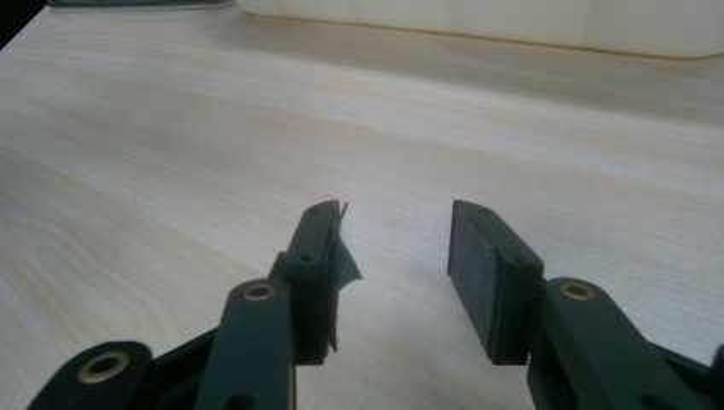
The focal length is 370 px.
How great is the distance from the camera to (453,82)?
0.17 m

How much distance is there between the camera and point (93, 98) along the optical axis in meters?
0.28

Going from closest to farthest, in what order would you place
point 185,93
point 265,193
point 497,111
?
point 497,111, point 265,193, point 185,93

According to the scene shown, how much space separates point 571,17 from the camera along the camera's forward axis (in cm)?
14.3

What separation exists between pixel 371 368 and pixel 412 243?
4.8cm

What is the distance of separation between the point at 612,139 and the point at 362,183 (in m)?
0.10

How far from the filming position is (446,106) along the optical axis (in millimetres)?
170

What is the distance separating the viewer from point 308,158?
183mm

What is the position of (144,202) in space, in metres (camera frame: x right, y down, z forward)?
(-0.122, -0.001, 0.208)

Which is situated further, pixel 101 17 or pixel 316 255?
pixel 101 17

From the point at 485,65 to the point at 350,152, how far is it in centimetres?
7.5

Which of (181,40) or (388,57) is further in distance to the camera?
(181,40)

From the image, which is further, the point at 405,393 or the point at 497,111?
the point at 497,111

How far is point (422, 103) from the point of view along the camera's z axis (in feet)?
0.57

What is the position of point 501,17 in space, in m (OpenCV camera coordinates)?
(0.060, -0.080, 0.158)

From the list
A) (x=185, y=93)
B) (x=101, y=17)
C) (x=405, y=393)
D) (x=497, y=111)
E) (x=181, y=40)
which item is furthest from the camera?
(x=101, y=17)

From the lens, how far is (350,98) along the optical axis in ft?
0.63

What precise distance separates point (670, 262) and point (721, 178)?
0.03m

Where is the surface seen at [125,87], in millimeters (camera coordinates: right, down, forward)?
(-176, -87, 274)

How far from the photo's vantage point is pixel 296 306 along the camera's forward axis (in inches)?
2.85

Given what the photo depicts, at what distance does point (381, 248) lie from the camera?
14.9 cm

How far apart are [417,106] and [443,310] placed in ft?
0.31

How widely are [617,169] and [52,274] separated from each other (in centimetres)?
27.9
